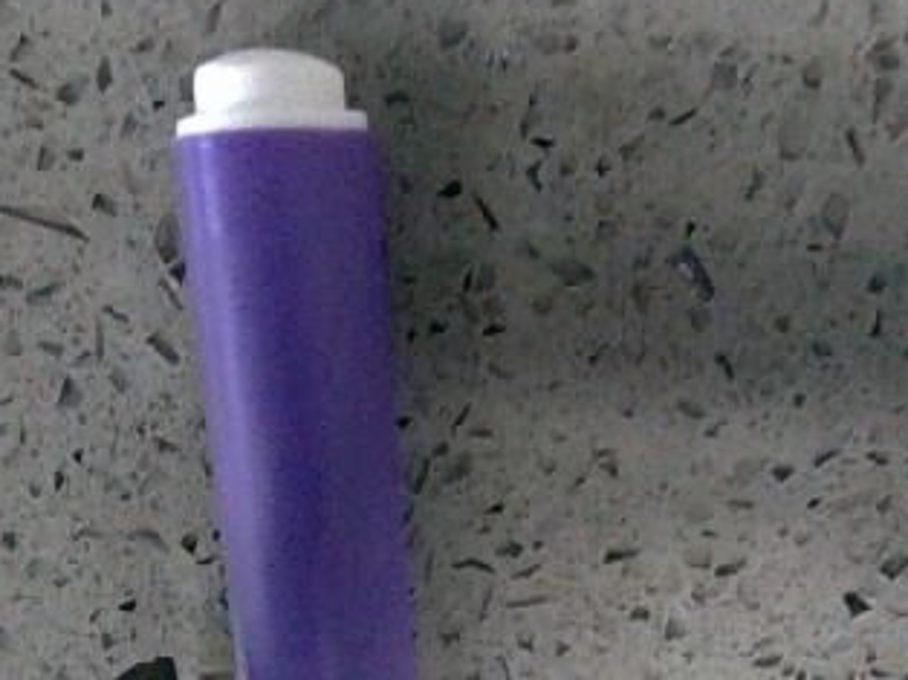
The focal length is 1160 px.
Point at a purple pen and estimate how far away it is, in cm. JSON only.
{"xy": [276, 157], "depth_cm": 8.6}
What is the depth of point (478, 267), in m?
0.10
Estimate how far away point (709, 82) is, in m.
0.09
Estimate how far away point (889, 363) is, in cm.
9.7
